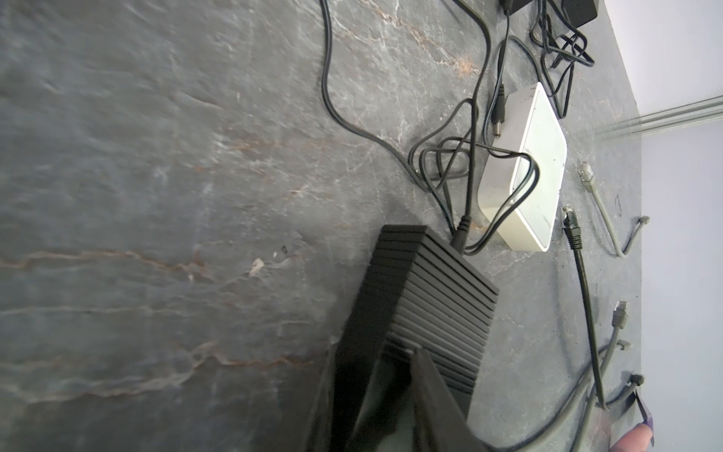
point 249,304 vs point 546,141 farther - Point 546,141
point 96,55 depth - 69 mm
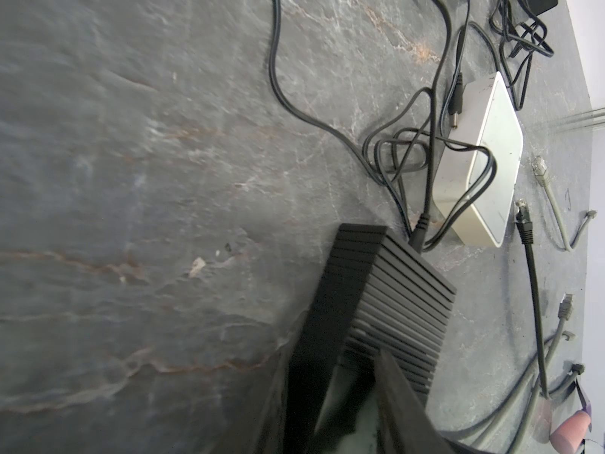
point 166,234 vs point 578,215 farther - Point 578,215
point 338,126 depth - 119 mm
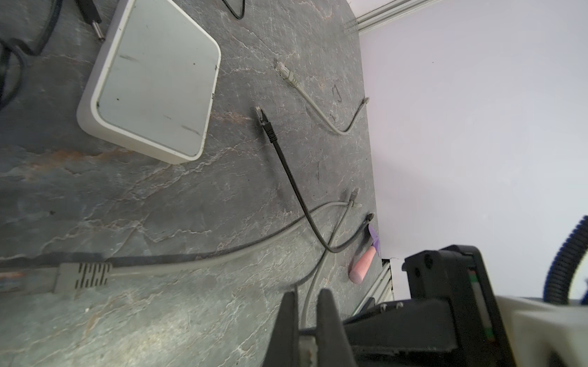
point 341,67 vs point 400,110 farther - Point 400,110
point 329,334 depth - 70 mm
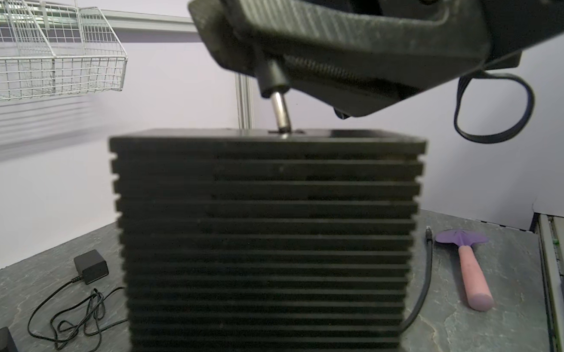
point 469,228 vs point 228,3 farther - Point 469,228
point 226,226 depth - 62 mm
